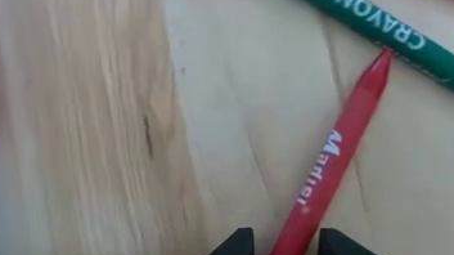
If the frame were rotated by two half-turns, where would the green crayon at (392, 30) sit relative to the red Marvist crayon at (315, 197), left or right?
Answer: right
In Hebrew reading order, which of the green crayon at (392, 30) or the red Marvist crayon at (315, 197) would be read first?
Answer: the green crayon
